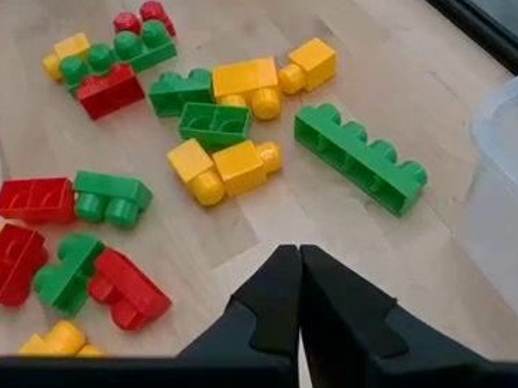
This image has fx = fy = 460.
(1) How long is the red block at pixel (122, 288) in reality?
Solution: 0.065 m
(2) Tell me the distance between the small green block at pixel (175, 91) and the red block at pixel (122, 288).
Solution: 0.198 m
